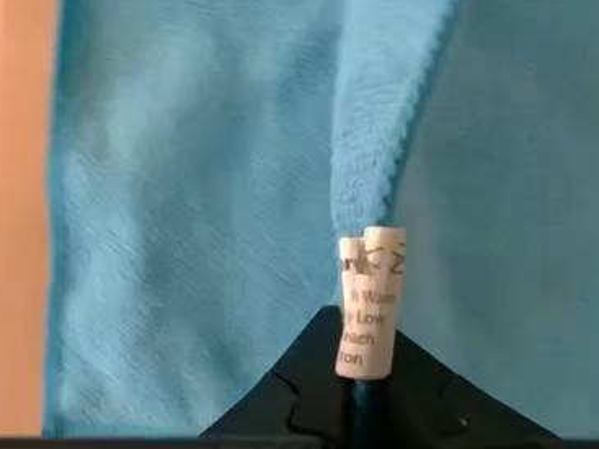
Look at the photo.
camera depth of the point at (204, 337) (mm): 155
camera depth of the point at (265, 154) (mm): 157
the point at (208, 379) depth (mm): 155
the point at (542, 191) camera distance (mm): 161
